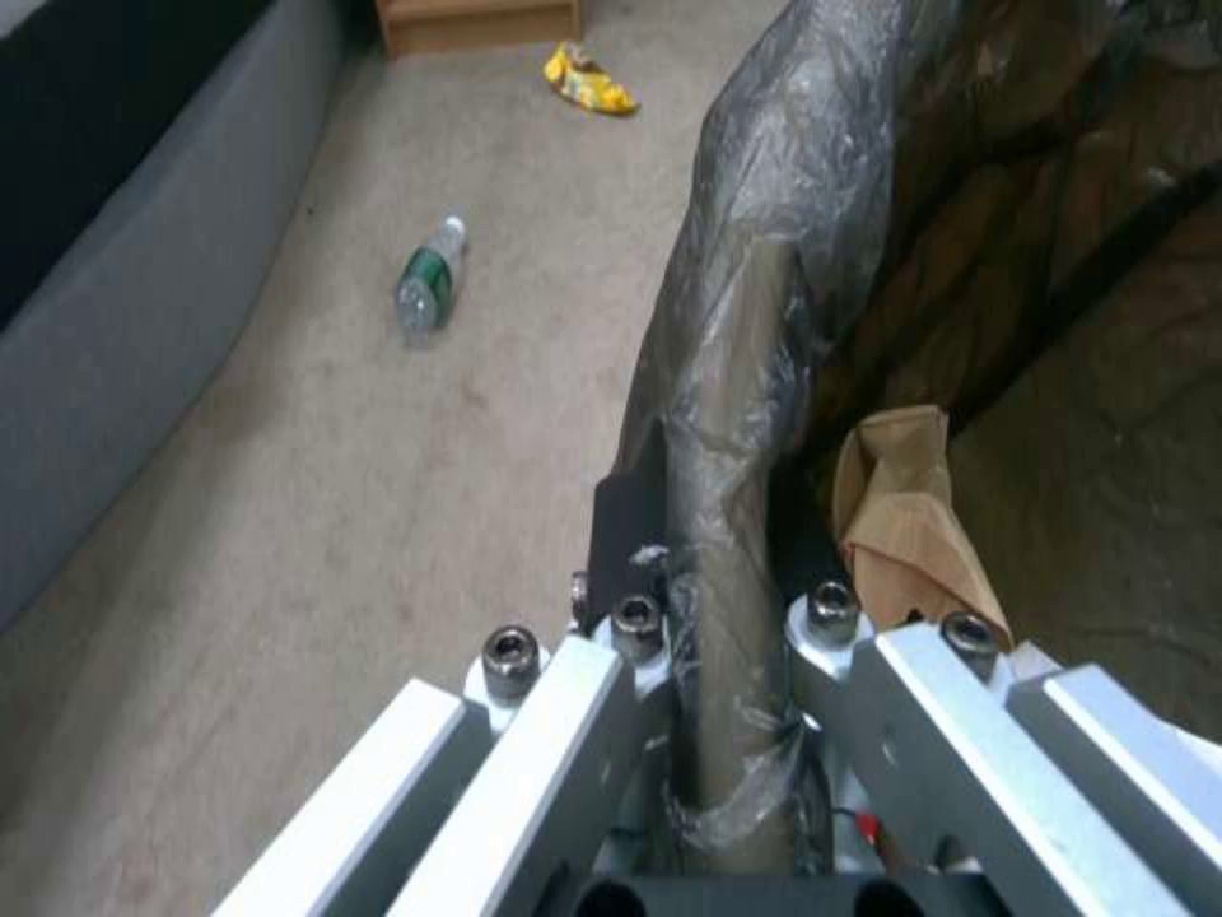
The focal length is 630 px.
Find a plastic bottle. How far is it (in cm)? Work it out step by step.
Position in the image: (427, 288)
Edges: (403, 272), (455, 285)
Size in the image = √((455 − 403)² + (285 − 272)²) = 54 px
Real size ≈ 6.4 cm
Depth = focal length × real size / size in the image = 630 × 6.4 / 54 = 74.7 cm
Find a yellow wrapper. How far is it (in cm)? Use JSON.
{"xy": [570, 71], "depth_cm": 109.1}
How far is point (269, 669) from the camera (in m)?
0.572
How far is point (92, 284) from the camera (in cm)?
60.6
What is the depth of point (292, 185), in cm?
95.0
